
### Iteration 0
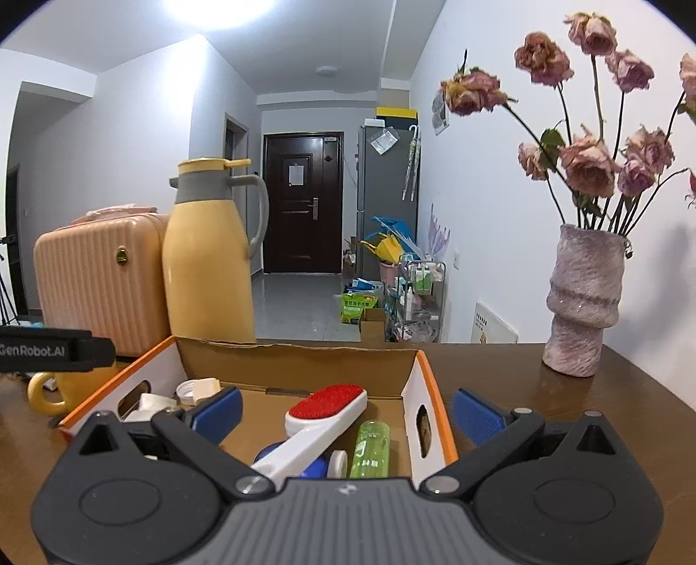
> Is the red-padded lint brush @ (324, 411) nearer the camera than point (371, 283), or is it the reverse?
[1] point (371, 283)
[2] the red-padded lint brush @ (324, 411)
[2]
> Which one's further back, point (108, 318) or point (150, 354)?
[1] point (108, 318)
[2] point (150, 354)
[1]
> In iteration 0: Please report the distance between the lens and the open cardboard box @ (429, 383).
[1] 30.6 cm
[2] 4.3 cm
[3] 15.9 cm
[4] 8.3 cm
[1]

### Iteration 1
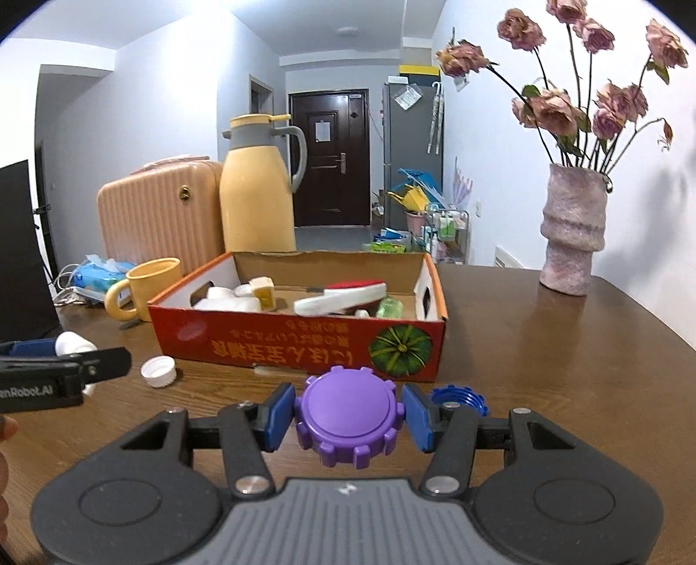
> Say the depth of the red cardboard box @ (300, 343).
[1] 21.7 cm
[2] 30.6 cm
[2]
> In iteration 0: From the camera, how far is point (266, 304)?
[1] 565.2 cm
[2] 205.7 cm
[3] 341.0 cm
[3]
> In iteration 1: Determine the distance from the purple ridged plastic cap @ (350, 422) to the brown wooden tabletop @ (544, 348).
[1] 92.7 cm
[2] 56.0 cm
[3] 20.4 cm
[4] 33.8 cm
[4]
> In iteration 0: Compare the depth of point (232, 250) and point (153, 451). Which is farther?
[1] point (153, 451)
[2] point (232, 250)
[2]
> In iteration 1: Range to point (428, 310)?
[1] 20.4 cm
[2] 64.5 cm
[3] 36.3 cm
[3]
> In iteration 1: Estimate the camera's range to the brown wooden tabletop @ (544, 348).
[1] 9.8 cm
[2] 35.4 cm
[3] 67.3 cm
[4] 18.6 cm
[2]
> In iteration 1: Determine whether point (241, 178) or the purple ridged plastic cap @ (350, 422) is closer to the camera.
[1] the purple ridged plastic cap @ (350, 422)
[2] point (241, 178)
[1]
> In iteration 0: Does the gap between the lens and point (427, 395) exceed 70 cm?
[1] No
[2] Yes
[1]
